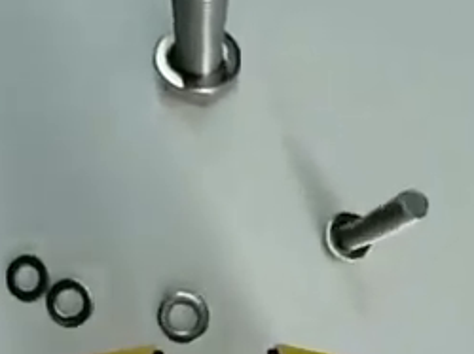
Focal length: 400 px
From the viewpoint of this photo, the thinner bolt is 117 mm away.
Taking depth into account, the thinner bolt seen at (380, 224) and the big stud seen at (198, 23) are 90 mm apart.
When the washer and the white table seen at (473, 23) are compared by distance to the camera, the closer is the washer.
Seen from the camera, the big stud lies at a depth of 131 mm.
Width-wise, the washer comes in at 19 mm.
